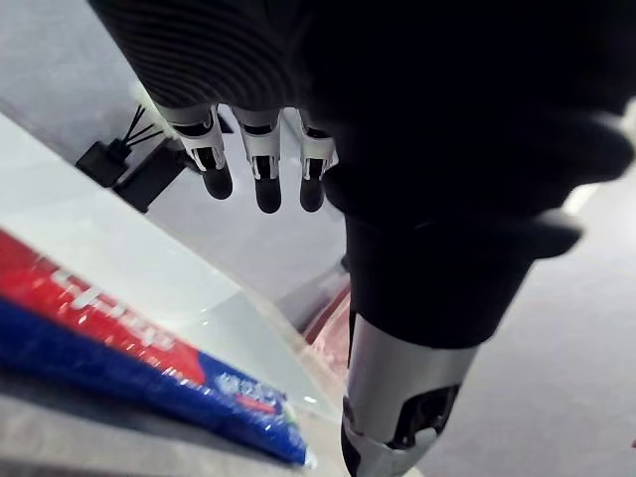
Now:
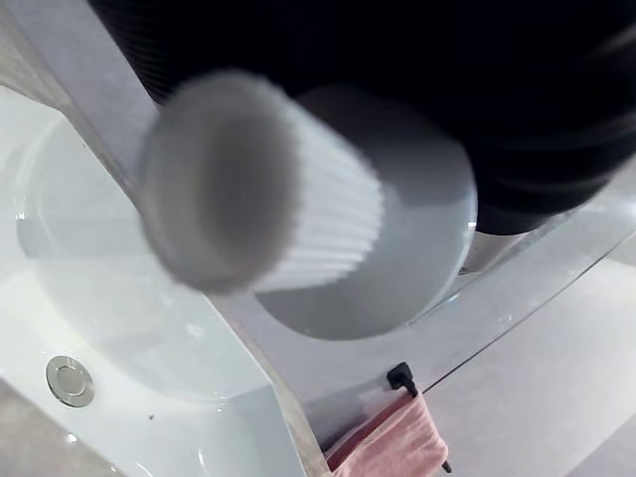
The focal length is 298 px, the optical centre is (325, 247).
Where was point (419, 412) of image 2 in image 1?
hidden
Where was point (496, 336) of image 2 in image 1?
hidden
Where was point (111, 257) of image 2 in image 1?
[47, 209]
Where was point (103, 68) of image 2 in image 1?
out of view
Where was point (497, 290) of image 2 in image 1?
hidden
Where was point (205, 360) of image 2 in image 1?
[175, 282]
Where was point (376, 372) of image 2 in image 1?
[331, 262]
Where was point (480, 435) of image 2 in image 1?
hidden
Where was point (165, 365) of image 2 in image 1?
[140, 293]
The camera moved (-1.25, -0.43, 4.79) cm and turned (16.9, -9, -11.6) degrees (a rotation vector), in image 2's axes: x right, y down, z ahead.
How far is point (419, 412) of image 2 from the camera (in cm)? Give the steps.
In image 1: hidden, so can't triangulate
Depth ≈ 71.9 cm
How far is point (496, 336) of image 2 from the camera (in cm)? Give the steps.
In image 1: hidden, so can't triangulate
Depth ≈ 80.3 cm
